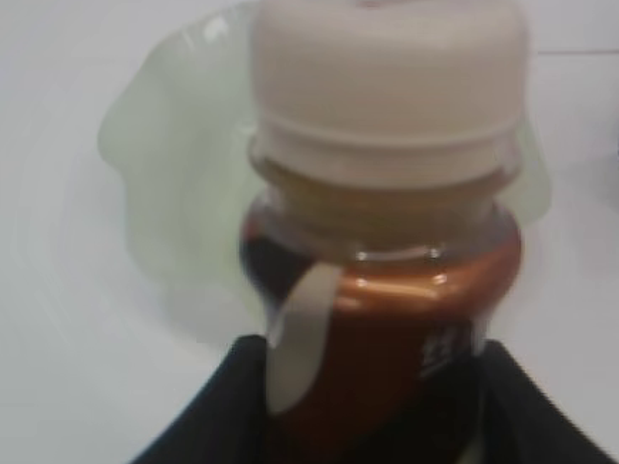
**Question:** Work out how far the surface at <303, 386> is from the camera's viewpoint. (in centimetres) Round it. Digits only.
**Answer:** 8

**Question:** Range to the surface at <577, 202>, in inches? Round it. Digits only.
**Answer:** 16

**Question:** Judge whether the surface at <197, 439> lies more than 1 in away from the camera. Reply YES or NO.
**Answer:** YES

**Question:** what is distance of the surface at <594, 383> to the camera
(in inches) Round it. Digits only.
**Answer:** 13

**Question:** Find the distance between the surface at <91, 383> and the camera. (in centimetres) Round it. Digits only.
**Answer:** 33

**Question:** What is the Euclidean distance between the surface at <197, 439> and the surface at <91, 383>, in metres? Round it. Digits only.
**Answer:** 0.26

